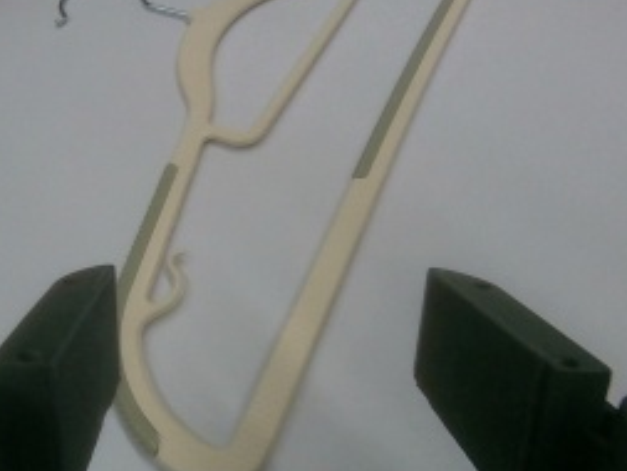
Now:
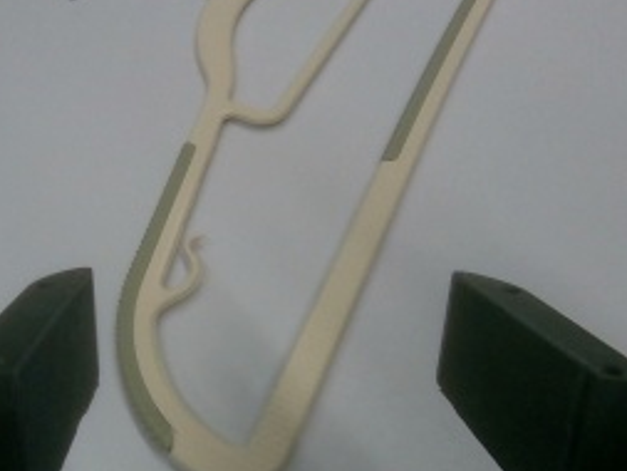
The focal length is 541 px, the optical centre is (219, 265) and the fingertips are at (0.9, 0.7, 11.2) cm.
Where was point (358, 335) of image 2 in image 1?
[332, 341]
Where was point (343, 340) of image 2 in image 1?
[318, 346]
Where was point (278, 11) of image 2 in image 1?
[256, 36]
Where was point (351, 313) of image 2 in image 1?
[326, 320]
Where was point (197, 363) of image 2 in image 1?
[180, 371]
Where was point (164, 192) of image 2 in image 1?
[148, 210]
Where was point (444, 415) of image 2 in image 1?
[415, 413]
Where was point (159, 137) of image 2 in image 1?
[143, 156]
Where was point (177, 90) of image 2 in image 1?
[159, 113]
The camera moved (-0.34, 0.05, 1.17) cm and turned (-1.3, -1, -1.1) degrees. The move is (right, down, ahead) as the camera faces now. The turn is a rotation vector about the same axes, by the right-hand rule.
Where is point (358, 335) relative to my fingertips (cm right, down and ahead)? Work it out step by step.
In image 1: (332, 341)
Lens distortion: small
With the camera's turn undone = (332, 341) rotated by (1.3, 1, 1.1) degrees = (340, 331)
Parallax in x = 340 - 358 = -18 px
Pixels from centre = 340 - 219 = 121 px
Depth = (focal length * move right - pixels from centre * move ahead) / parallax = (541 * (-0.34) - 121 * 1.17) / (-18) = (-183.94 - 141.57) / (-18) = -325.51 / (-18) = 18.1 cm
Right of the camera = (x - centre x) * depth / focal length = (358 - 219) * 18.1 / 541 = 4.7 cm
Down from the camera = (y - centre y) * depth / focal length = (335 - 265) * 18.1 / 541 = 2.3 cm
From the fingertips = (right, down, depth) - fingertips = (4.7, 2.3, 18.1) - (0.9, 0.7, 11.2) = (3.8, 1.6, 6.9) cm
Between the fingers? no
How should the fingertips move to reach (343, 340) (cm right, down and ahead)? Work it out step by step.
In image 1: (318, 346)
Lens distortion: small
With the camera's turn undone = (318, 346) rotated by (1.3, 1, 1.1) degrees = (326, 336)
Parallax in x = 326 - 343 = -17 px
Pixels from centre = 326 - 219 = 107 px
Depth = (focal length * move right - pixels from centre * move ahead) / parallax = (541 * (-0.34) - 107 * 1.17) / (-17) = (-183.94 - 125.19) / (-17) = -309.13 / (-17) = 18.2 cm
Right of the camera = (x - centre x) * depth / focal length = (343 - 219) * 18.2 / 541 = 4.2 cm
Down from the camera = (y - centre y) * depth / focal length = (340 - 265) * 18.2 / 541 = 2.5 cm
From the fingertips = (right, down, depth) - fingertips = (4.2, 2.5, 18.2) - (0.9, 0.7, 11.2) = (3.3, 1.8, 7.0) cm
Between the fingers? no
